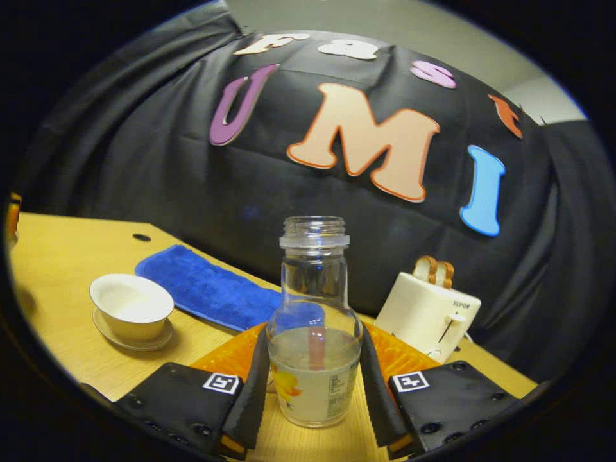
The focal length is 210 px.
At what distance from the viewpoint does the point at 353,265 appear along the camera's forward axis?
49.2 cm

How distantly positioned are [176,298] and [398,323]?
0.370 meters

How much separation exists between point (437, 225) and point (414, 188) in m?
0.123

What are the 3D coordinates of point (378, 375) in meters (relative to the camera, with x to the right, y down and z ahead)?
(0.031, 0.075, 0.067)

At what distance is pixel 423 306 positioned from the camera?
0.843 feet

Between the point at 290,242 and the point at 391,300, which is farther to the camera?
the point at 391,300

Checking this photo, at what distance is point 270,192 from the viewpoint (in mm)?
512

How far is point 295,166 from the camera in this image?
1.633 ft

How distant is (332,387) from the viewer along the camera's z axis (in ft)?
0.288

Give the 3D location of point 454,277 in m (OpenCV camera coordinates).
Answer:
(0.400, 0.143, 0.436)

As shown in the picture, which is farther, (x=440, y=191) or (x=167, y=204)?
(x=167, y=204)

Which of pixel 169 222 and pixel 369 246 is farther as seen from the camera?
pixel 169 222

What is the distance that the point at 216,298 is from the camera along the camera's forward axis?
280 millimetres

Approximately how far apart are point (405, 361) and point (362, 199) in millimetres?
441

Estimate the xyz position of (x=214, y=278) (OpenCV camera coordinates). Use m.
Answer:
(-0.180, 0.101, 0.350)

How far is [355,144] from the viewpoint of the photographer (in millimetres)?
464

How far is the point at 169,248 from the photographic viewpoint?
15.11 inches

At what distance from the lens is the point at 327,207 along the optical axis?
490mm

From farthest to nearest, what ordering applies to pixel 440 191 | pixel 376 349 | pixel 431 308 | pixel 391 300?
pixel 440 191 > pixel 391 300 > pixel 431 308 > pixel 376 349

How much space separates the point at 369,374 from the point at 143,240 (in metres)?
0.633

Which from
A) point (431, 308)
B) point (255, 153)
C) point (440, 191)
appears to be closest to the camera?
point (431, 308)

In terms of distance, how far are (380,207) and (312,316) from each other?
42.6 centimetres

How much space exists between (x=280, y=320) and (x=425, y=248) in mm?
470
